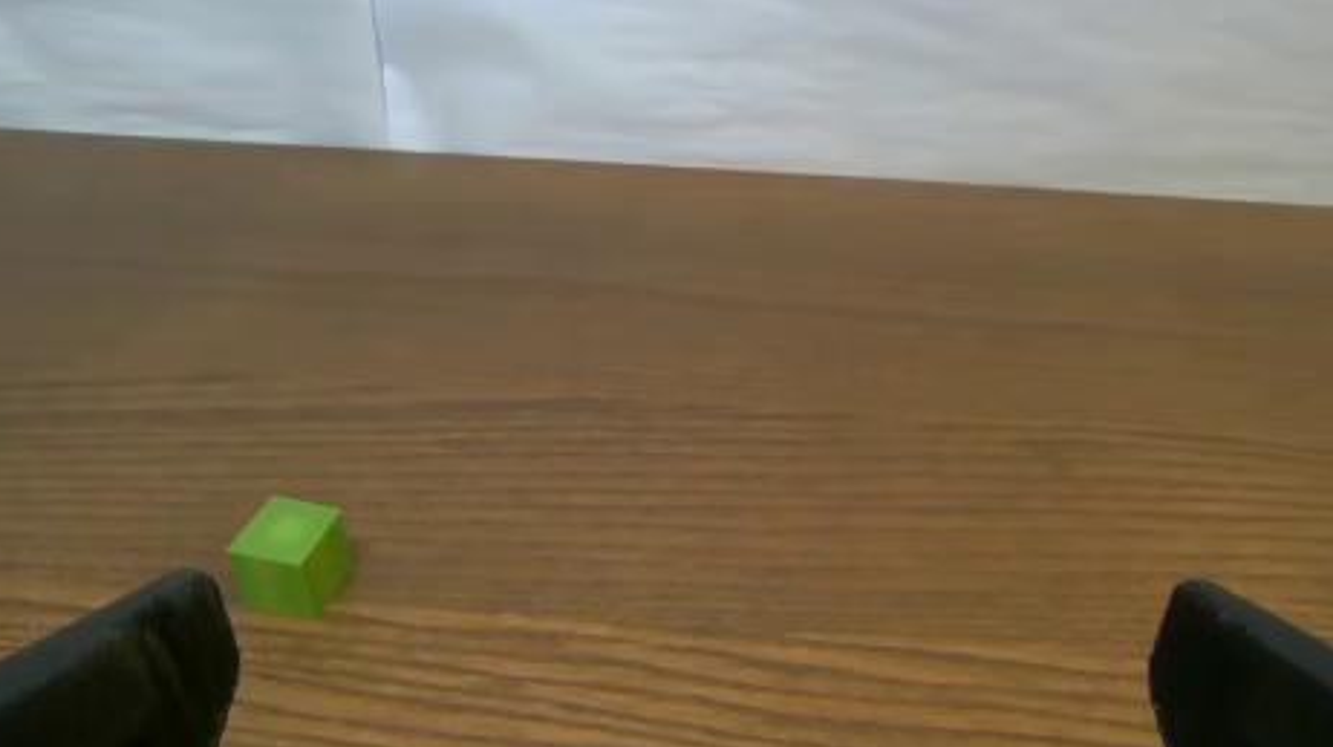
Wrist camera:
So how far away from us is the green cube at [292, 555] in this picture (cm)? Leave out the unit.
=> 29.7
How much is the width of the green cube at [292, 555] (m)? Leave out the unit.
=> 0.037
